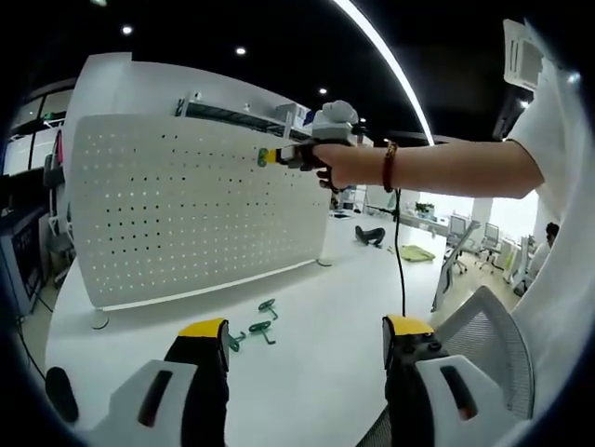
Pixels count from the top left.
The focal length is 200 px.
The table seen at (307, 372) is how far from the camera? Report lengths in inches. The camera is 10in from the table seen at (307, 372).
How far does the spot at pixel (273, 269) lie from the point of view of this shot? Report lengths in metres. Looks like 0.56m.
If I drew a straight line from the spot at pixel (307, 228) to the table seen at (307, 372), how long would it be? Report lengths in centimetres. I get 43cm.
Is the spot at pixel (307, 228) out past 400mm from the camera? Yes
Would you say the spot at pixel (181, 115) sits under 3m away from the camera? Yes
